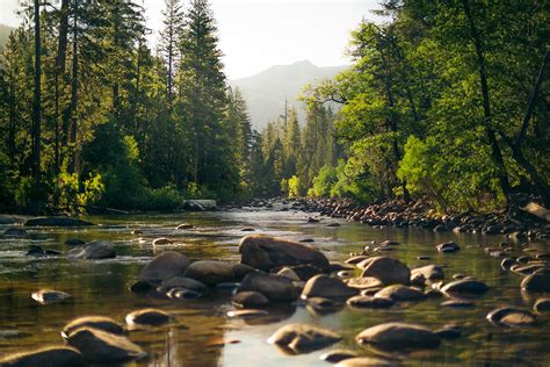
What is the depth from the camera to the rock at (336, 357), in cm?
574.6
